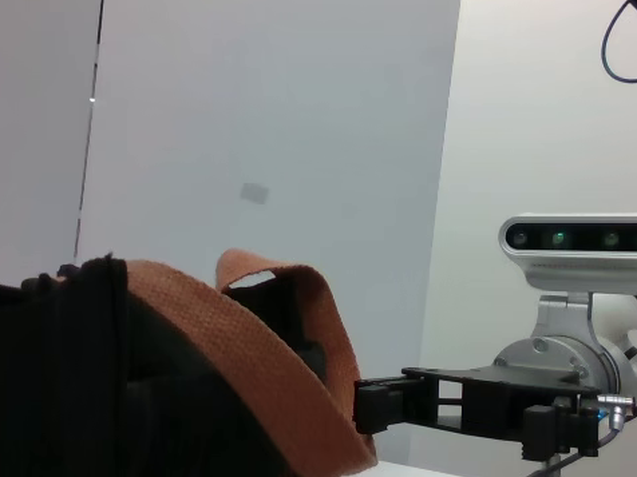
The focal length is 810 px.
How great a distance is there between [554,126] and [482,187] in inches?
9.92

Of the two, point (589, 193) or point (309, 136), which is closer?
point (309, 136)

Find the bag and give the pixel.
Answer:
(31, 421)

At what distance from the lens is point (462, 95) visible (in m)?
2.435

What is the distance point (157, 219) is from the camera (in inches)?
34.42

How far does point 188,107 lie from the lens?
2.886 ft

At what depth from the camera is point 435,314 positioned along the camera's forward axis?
2.305 metres

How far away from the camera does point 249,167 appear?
0.871 meters

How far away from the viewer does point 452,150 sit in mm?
2420

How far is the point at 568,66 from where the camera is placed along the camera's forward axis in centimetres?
230.1

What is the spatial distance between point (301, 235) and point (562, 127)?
1.582m

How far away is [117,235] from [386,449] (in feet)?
1.194

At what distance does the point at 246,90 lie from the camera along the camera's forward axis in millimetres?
878

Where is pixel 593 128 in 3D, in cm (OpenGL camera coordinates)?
(72.9, 29.1, -221.4)

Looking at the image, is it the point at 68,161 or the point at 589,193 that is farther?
the point at 589,193

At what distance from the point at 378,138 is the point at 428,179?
0.227 feet

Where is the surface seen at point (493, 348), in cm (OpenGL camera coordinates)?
(46.6, -29.4, -220.0)

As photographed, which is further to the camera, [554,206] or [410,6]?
[554,206]
